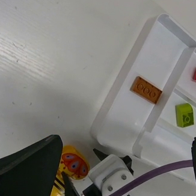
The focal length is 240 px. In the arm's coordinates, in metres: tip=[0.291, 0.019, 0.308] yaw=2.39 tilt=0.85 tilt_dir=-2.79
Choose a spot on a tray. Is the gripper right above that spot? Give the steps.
Tray: pixel (126, 114)
Going straight down, the gripper lands at: (53, 102)
Offset right in the image ~ 0.141 m
Offset up in the image ~ -0.029 m
Image right, in the arm's axes = (cos(yaw), sin(yaw)) = (cos(2.39), sin(2.39)) = (-0.731, 0.683)
Image up, in the arm's axes = (-sin(yaw), cos(yaw)) = (-0.683, -0.731)
Move = offset right * image right + offset up * image up = 0.141 * (-0.731, 0.683) + (-0.029) * (-0.683, -0.731) = (-0.083, 0.118) m
Goal = tip + move = (0.291, 0.019) + (-0.083, 0.118) = (0.208, 0.137) m
Distance to move = sqrt((-0.083)**2 + 0.118**2) = 0.144 m
Lined up (within 0.02 m)? 0.144 >= 0.02, so no
